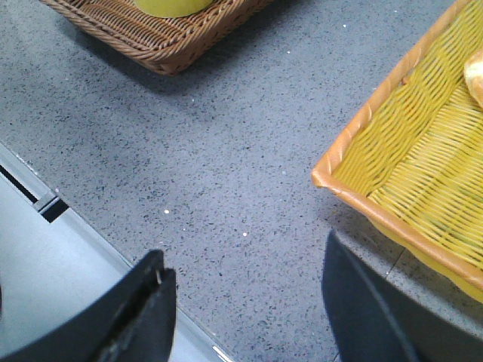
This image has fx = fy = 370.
**If the next step is backing off from the croissant located at (473, 65), which way, right or left in the camera image, should the gripper head? Format: JSON**
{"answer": "left"}

**Would a gripper entering from the left border of the photo reach the yellow basket located at (404, 164) sooner than one entering from the right border? Format: JSON**
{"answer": "no"}

**If one sentence says the yellow basket located at (404, 164) is not left of centre and another says the yellow basket located at (404, 164) is not right of centre, which sentence is correct, the first or the second? Format: JSON**
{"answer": "the first"}

